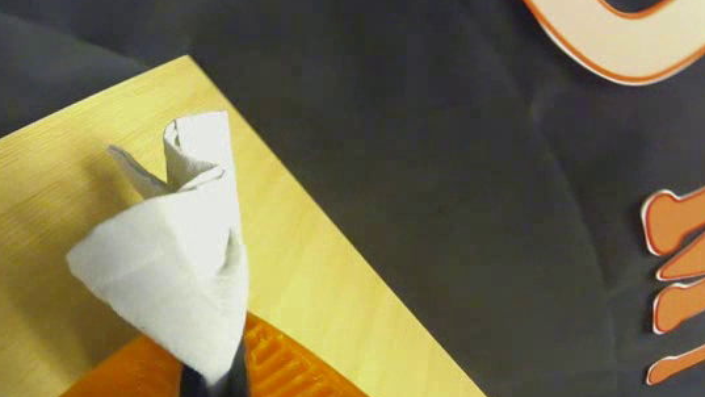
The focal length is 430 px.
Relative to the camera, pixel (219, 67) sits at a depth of 42.3 cm.
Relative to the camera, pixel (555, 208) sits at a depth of 47.7 cm.
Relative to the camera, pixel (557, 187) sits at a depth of 46.2 cm.
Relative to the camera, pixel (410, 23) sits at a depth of 36.8 cm.
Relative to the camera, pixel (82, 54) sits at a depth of 37.2 cm.
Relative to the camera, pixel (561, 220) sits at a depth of 48.4 cm.
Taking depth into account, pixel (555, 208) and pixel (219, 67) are 44.1 cm apart.
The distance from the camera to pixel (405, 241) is 55.3 cm.
